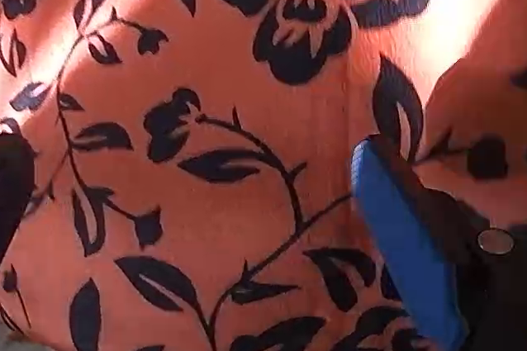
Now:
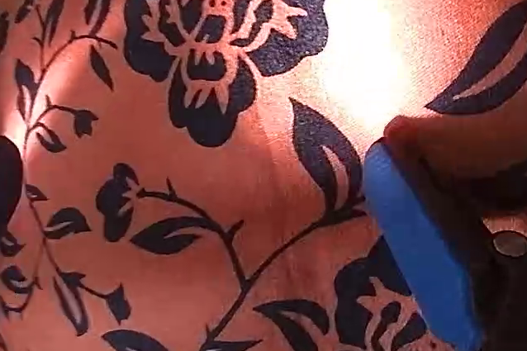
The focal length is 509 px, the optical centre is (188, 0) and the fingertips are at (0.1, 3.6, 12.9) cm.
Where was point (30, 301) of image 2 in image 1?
[35, 211]
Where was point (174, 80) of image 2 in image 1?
[267, 17]
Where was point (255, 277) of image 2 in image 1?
[313, 219]
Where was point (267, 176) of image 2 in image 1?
[340, 122]
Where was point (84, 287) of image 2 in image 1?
[111, 205]
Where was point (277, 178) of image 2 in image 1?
[349, 126]
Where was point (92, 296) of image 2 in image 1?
[117, 215]
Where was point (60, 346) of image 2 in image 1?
[58, 264]
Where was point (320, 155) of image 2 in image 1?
[393, 112]
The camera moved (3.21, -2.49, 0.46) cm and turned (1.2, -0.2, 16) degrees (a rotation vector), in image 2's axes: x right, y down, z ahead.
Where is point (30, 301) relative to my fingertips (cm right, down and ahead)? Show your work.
Match in image 1: (35, 211)
Lens distortion: too large to triangulate
Depth ≈ 18.5 cm
Right of the camera ≈ -6.9 cm
Down from the camera ≈ 13.1 cm
Offset = (right, down, depth) - fingertips = (-6.9, 13.1, 18.5) - (0.1, 3.6, 12.9) = (-7.0, 9.5, 5.6) cm
Would closing now pinch that exact spot? no
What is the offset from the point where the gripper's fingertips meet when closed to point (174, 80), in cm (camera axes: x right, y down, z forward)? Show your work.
Match in image 1: (267, 17)
Lens distortion: small
Without the rotation = (267, 17) rotated by (-1.2, 0.2, -16) degrees = (272, 5)
Parallax in x = 272 - 174 = 98 px
Pixels from centre = 272 - 188 = 84 px
Depth = (focal length * move right - pixels from centre * move ahead) / parallax = (509 * 3.21 - 84 * 0.46) / 98 = (1633.89 - 38.64) / 98 = 1595.25 / 98 = 16.3 cm
Right of the camera = (x - centre x) * depth / focal length = (174 - 188) * 16.3 / 509 = -0.4 cm
Down from the camera = (y - centre y) * depth / focal length = (80 - 0) * 16.3 / 509 = 2.6 cm
Offset = (right, down, depth) - fingertips = (-0.4, 2.6, 16.3) - (0.1, 3.6, 12.9) = (-0.5, -1.0, 3.4) cm
Would closing now pinch that exact spot? no
